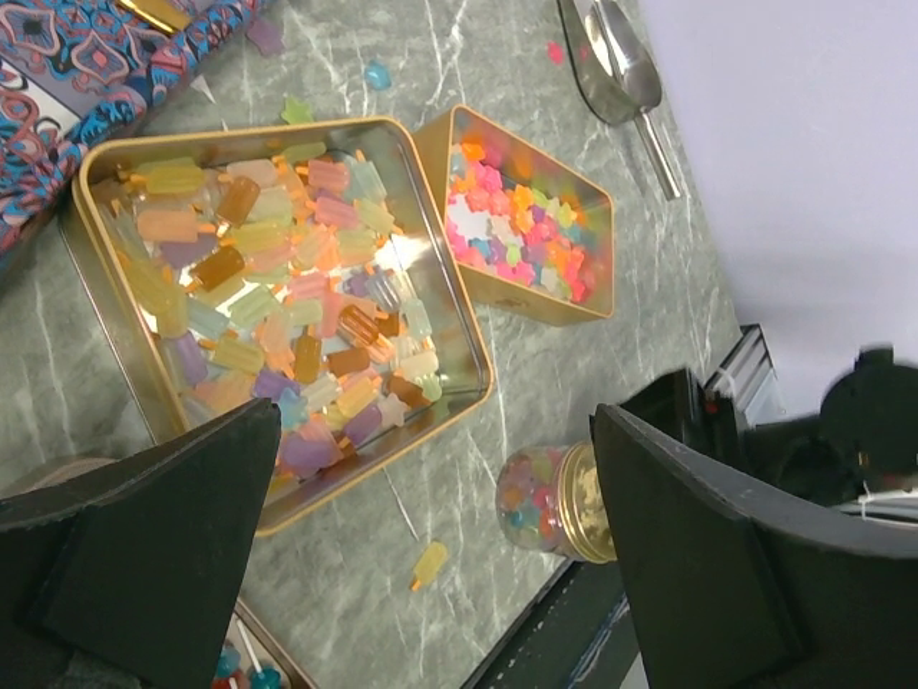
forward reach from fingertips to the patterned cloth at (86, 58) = 20.2 centimetres
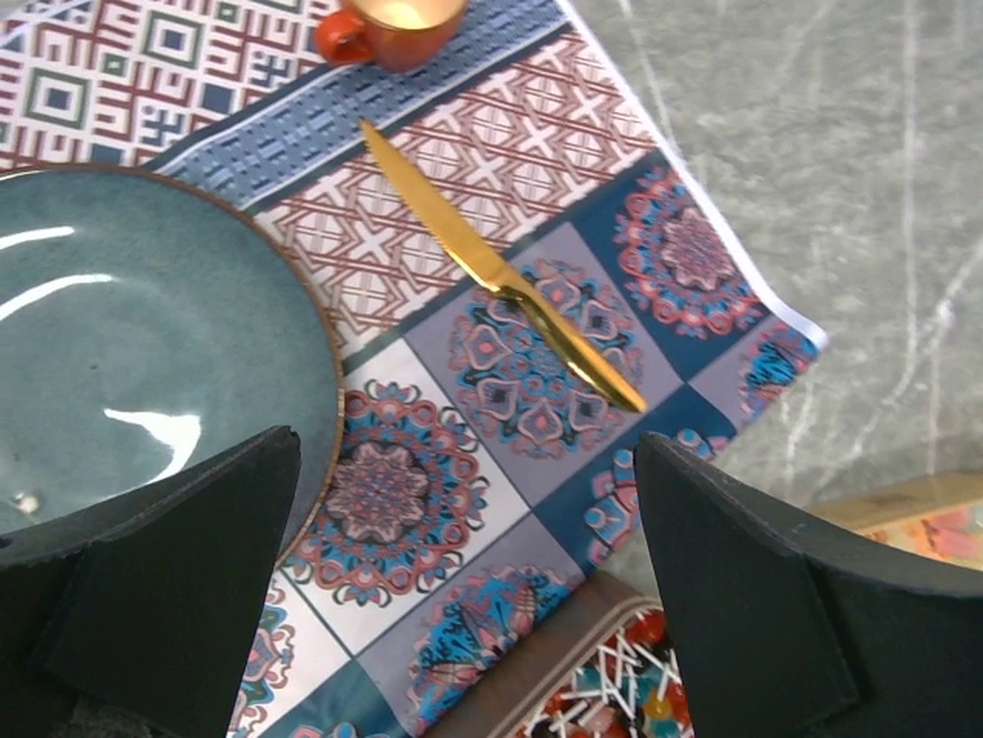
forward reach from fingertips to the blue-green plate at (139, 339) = 10.6 centimetres
